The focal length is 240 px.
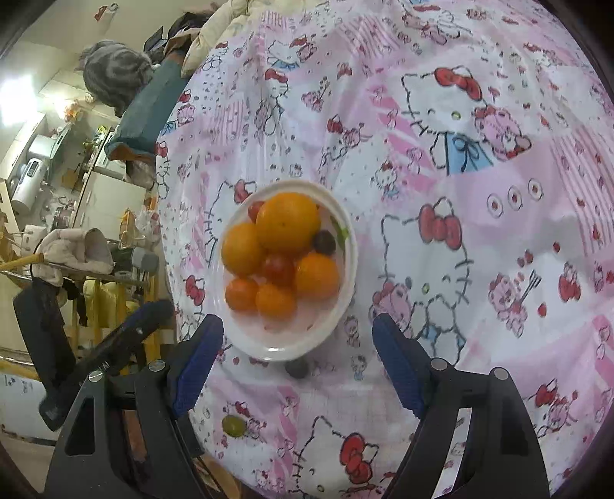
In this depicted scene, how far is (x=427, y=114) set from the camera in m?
0.17

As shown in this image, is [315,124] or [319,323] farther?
[315,124]

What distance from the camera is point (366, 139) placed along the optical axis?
0.718ft

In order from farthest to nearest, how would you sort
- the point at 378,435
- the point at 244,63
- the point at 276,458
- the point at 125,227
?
the point at 125,227, the point at 244,63, the point at 276,458, the point at 378,435

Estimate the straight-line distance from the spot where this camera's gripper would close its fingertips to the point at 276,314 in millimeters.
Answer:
105

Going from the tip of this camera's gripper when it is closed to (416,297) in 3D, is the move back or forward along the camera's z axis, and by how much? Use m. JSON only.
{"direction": "forward", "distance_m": 0.036}

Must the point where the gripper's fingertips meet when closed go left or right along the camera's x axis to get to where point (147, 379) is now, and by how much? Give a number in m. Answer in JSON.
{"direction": "left", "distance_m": 0.053}

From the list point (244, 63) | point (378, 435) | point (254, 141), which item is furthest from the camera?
point (244, 63)

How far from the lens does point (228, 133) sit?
1.218ft

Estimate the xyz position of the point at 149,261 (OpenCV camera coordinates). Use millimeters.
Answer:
(-1199, 49, 1657)

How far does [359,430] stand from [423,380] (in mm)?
155

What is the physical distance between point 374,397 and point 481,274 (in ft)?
0.44

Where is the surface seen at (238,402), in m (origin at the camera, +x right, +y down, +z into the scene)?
(-0.076, 0.187, 0.255)

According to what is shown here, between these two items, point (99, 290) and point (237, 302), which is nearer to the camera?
point (237, 302)

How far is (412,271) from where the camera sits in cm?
17.3

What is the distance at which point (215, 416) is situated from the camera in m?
0.27

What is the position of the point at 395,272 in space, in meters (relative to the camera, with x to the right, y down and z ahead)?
(0.079, 0.013, 0.181)

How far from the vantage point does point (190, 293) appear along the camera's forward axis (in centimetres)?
32.4

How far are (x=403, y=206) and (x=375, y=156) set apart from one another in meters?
0.06

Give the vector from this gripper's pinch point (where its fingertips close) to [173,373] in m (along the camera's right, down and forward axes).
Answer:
(-0.045, 0.005, -0.061)

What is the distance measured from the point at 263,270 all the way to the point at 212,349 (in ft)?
0.46

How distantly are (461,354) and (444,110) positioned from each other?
0.21 meters

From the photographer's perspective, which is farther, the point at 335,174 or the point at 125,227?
the point at 125,227

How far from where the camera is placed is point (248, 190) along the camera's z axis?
321 millimetres

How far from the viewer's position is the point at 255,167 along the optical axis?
0.32 meters

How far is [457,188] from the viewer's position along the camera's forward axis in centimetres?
14.8

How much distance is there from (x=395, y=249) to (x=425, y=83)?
179 millimetres
